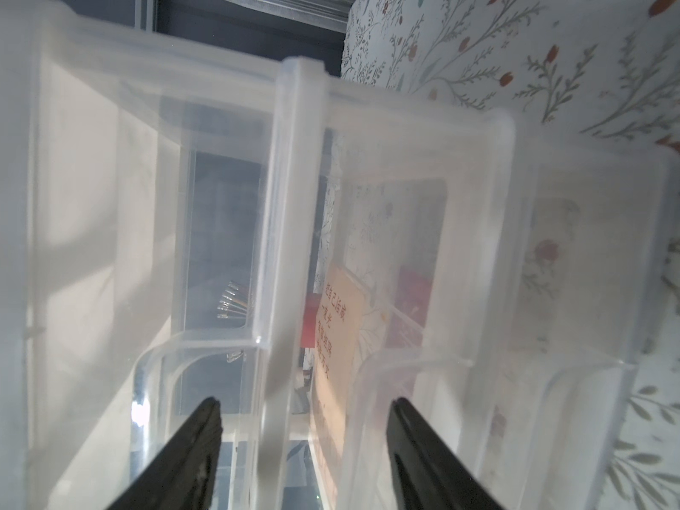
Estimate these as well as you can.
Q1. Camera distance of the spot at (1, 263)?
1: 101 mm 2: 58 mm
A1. 2

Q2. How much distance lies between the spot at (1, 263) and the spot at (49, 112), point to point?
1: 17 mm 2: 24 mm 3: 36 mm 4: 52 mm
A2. 3

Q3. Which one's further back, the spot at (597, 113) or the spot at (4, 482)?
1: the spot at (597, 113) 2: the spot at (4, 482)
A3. 1

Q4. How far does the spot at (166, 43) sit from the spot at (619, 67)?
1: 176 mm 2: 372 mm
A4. 1

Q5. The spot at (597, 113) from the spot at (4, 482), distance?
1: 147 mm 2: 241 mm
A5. 2

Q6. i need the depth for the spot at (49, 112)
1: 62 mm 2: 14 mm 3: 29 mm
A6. 1

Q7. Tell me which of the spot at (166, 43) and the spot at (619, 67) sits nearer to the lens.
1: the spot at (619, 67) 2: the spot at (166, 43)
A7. 2

